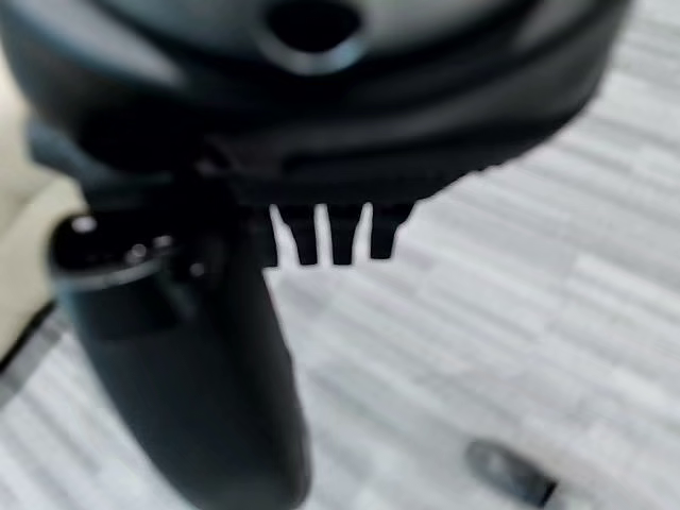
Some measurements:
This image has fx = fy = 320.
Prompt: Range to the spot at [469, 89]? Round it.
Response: Around 2in.

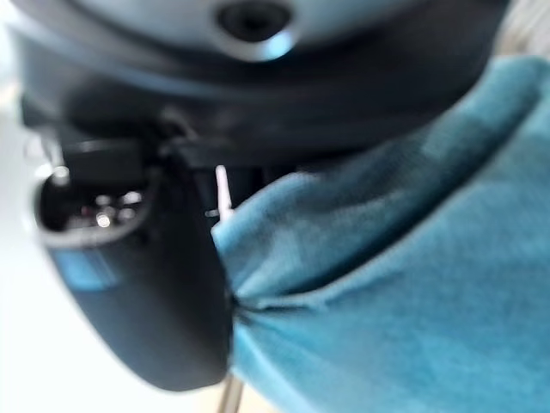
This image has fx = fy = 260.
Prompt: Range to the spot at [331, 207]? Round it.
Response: Around 3in.

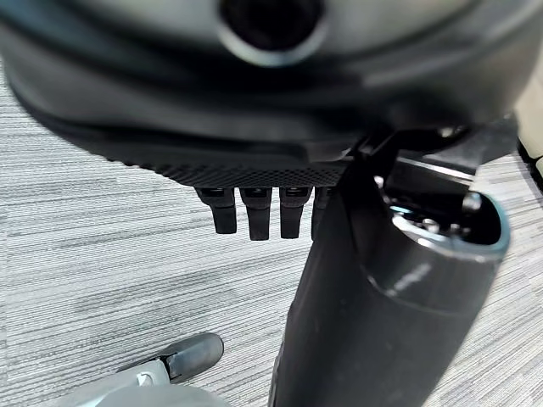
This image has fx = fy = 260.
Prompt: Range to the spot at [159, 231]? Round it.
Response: Around 23in.

